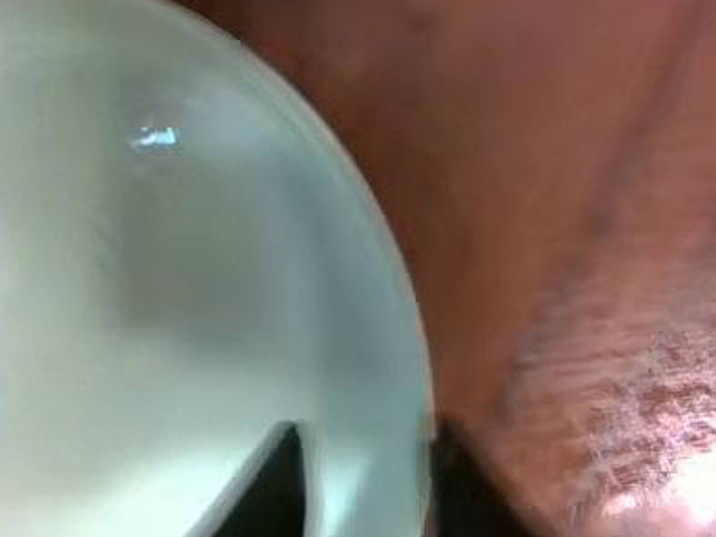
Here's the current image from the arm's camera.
Operator: Give the depth of the surface at x=348, y=59 relative to the camera. Measure in metres.
Robot: 0.130
Operator: How far is the surface at x=143, y=106 from me, looking through this camera? Measure in metres.
Robot: 0.131
Operator: What distance separates the surface at x=223, y=399 from the camera? Measure in metres.
Robot: 0.141
Operator: How far does the surface at x=24, y=514 lie from the point of view of this shot? Measure in metres.
Robot: 0.154
Operator: Is the surface at x=671, y=304 nearer to the point the photo was taken from than the surface at x=24, y=430? Answer yes or no.
Robot: Yes
Operator: what is distance of the surface at x=163, y=295 to the camera
Measure in metres.
Robot: 0.140
Operator: how far between the surface at x=143, y=106 and the surface at x=223, y=399
Measure in metres.
Robot: 0.070
